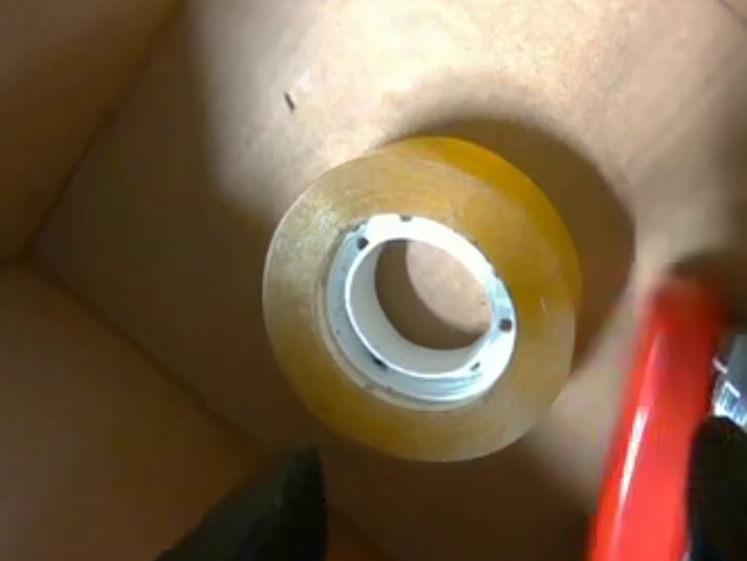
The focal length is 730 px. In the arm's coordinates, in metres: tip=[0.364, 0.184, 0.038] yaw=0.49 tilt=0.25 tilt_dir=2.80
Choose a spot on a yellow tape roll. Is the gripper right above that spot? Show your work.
Yellow tape roll: pixel (431, 405)
Spot straight below the gripper: (515, 389)
Gap right in the image ≈ -0.015 m
Gap up in the image ≈ -0.005 m
Image right, in the arm's axes = (cos(yaw), sin(yaw)) = (cos(0.49), sin(0.49)) = (0.882, 0.471)
Image up, in the arm's axes = (-sin(yaw), cos(yaw)) = (-0.471, 0.882)
Move = gap right × image right + gap up × image up = -0.015 × (0.882, 0.471) + (-0.005) × (-0.471, 0.882) = (-0.011, -0.011) m
Target = tip + move = (0.364, 0.184) + (-0.011, -0.011) = (0.353, 0.173) m
Length of the move = √((-0.011)² + (-0.011)²) = 0.016 m
Lined up (within 0.02 m)? 0.016 < 0.02, so yes
